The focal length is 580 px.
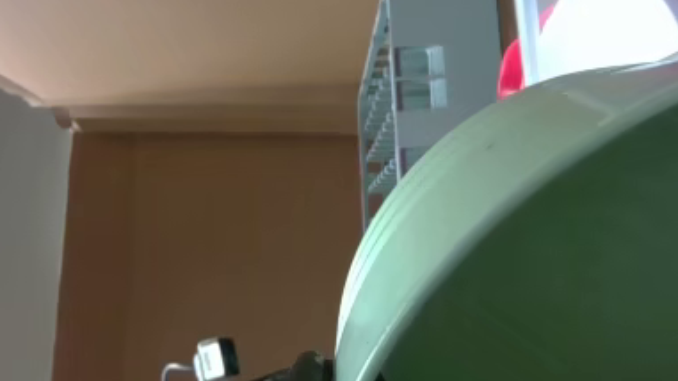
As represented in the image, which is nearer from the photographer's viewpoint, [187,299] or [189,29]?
[189,29]

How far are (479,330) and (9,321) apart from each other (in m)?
2.688

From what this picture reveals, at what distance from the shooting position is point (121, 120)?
115.6 centimetres

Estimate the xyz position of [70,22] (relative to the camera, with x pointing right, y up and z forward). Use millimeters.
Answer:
(-383, 240, 806)

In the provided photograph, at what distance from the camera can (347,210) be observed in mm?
1190

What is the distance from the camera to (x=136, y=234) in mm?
1159

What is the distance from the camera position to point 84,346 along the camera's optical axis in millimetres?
1108

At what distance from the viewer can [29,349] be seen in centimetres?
236.4

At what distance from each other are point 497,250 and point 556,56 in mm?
81

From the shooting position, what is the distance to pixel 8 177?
2467 mm

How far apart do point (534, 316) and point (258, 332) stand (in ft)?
3.446

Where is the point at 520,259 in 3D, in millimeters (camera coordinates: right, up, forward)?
(39, -15, 125)

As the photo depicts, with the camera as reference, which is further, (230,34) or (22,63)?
(22,63)

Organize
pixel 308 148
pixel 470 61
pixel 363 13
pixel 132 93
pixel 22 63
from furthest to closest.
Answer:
pixel 308 148, pixel 132 93, pixel 22 63, pixel 363 13, pixel 470 61

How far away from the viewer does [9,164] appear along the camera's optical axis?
2.476 meters

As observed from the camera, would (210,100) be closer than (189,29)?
No

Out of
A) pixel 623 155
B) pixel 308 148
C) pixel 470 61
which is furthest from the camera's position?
pixel 308 148

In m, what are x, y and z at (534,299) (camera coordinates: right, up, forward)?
(0.044, -0.024, 0.130)

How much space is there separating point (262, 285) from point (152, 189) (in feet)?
0.982

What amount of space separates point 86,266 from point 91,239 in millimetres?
53

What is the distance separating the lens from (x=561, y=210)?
120mm

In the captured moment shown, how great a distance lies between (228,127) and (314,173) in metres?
0.199

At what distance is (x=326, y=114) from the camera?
3.805 ft
